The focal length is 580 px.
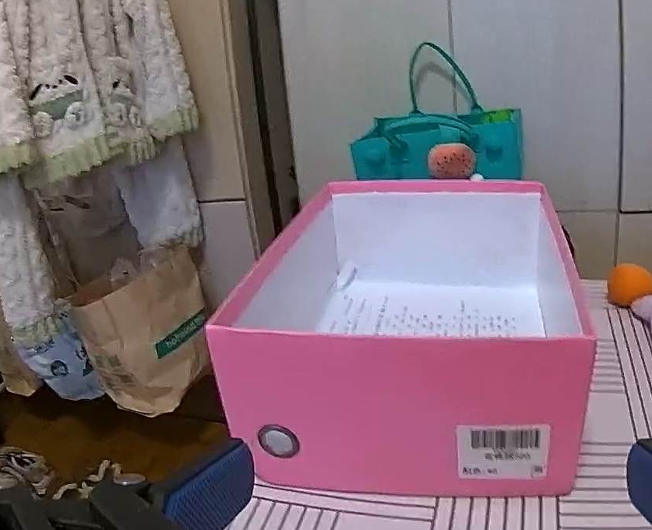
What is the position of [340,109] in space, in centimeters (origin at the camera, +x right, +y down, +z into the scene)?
(2.4, -32.7, 120.3)

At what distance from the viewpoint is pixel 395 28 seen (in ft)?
3.667

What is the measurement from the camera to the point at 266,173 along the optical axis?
1437 mm

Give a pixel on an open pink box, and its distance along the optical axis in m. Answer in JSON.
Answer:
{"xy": [405, 388], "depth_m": 0.289}

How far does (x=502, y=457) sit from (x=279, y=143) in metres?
1.146

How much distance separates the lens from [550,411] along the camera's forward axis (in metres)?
0.275

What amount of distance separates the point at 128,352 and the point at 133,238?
371mm

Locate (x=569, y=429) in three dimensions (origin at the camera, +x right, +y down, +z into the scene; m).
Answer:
(0.126, 0.086, 0.277)

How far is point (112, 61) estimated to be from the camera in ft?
3.718

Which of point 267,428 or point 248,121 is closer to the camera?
point 267,428

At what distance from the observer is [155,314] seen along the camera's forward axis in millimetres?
1292

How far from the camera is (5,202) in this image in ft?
3.226

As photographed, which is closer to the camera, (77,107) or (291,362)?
(291,362)

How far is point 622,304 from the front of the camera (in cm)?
48.9

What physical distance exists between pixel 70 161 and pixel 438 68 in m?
0.749

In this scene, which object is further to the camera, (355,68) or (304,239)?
(355,68)

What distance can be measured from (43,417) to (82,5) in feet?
3.802

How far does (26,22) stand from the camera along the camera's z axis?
91.8cm
